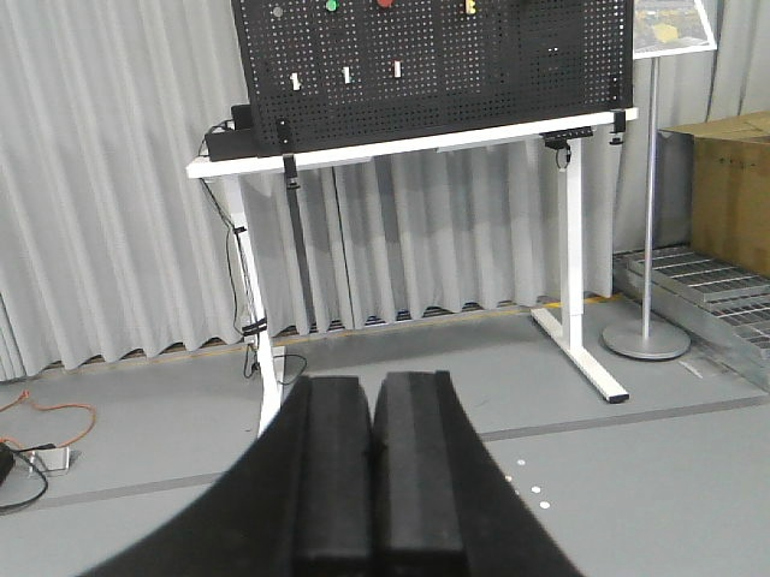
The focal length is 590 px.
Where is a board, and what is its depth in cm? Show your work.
Pixel: (480, 72)
Opposite edges: (246, 81), (632, 81)
Apparent span = 632 − 246 = 386 px
Real span ≈ 98.3 cm
Distance from the camera = focal length × real span / apparent span = 590 × 98.3 / 386 = 150.3 cm
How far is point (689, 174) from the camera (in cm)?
249.7
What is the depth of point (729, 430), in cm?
157.8
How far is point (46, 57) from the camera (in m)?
2.059
